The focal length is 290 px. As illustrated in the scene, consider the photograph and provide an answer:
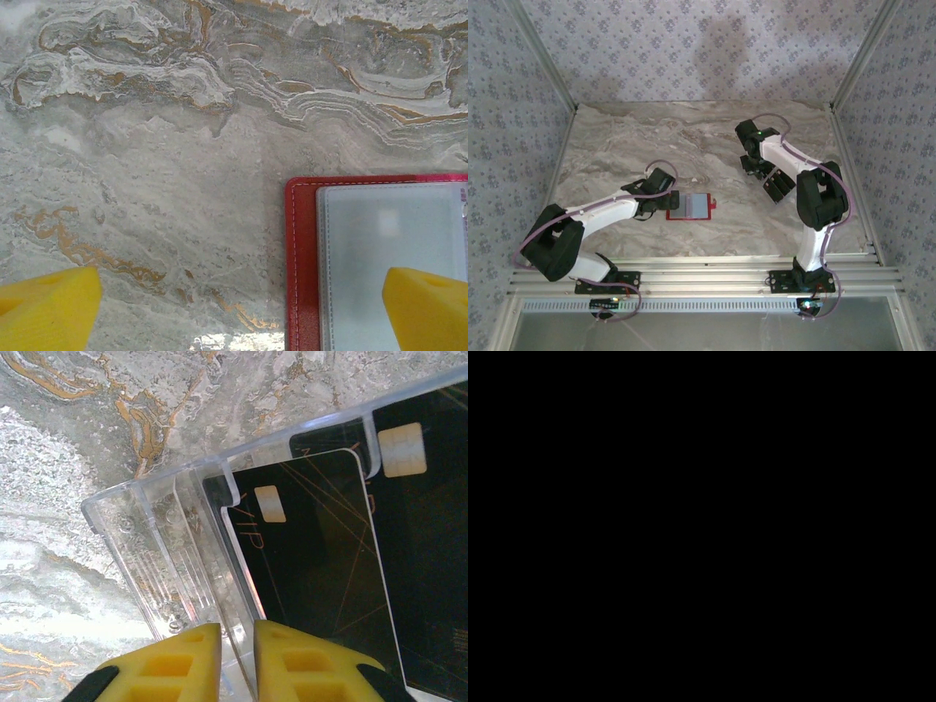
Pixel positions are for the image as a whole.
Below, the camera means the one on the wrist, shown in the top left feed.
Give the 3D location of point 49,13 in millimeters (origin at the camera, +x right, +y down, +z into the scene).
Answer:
(-86, -75, 130)

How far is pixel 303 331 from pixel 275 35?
0.133 metres

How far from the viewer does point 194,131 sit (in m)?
0.129

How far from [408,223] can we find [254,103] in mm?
85

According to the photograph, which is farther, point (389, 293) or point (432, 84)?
point (432, 84)

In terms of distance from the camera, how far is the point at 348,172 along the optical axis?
0.130 metres

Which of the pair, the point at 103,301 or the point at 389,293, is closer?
the point at 389,293

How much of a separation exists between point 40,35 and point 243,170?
0.367ft

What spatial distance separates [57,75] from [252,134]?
0.093 metres

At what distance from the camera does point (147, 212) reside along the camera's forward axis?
127 mm

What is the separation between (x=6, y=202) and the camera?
126mm

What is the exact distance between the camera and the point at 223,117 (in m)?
0.130

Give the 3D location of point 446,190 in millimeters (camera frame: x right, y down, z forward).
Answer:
(93, 6, 127)

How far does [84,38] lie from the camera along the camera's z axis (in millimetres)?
130

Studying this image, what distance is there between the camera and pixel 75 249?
0.414 ft

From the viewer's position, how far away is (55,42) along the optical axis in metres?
0.130

